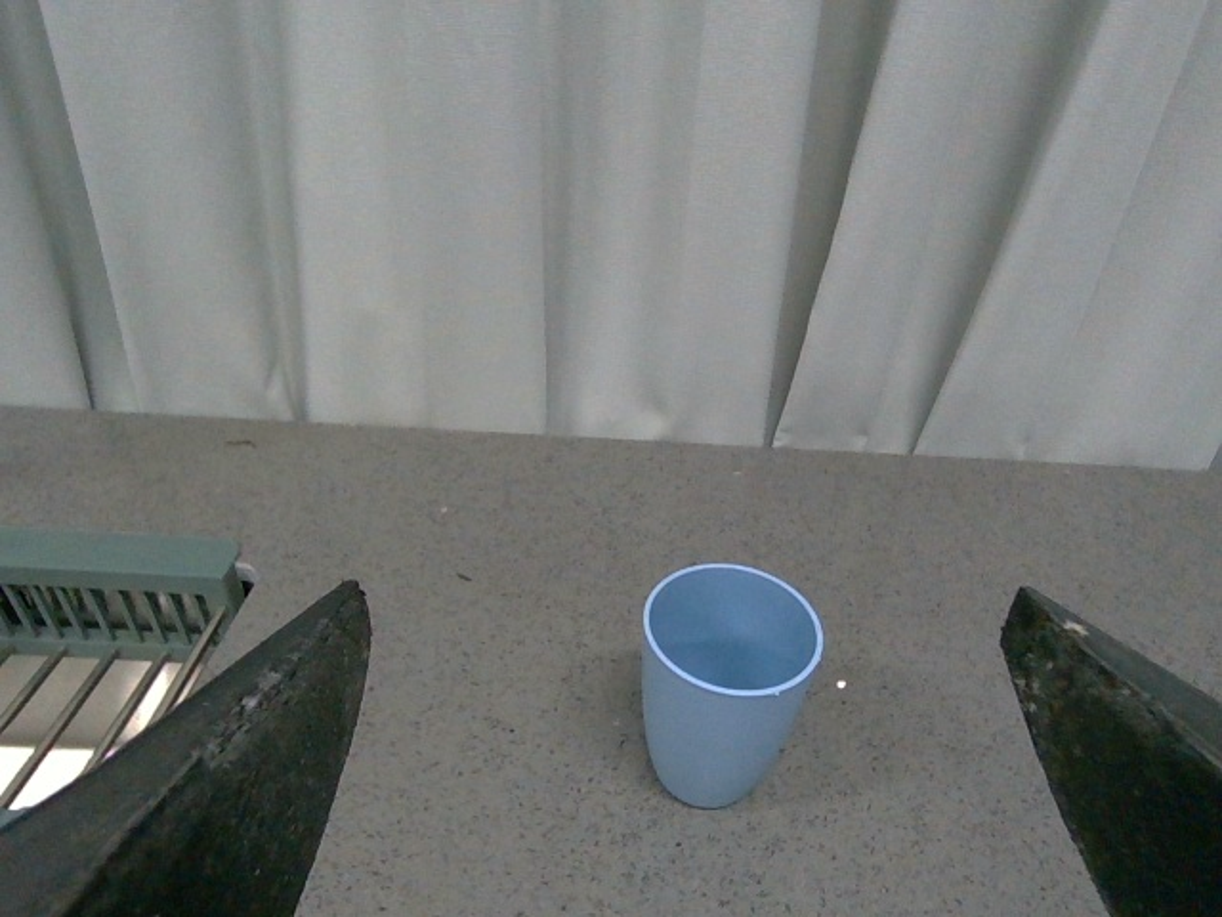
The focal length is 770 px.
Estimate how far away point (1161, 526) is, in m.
0.604
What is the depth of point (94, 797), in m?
0.063
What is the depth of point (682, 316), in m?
0.602
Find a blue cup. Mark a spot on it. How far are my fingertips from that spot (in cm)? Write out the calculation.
Where the fingertips would meet: at (687, 609), depth ≈ 10.2 cm
Blue cup: at (732, 654), depth ≈ 39.1 cm
Forward = object depth − fingertip depth = 39.1 − 10.2 = 28.9 cm
Right of the fingertips ≈ 5.3 cm
Down from the fingertips ≈ 7.6 cm
Distance = √(forward² + right² + down²) = √(28.9² + 5.3² + 7.6²) = 30.3 cm
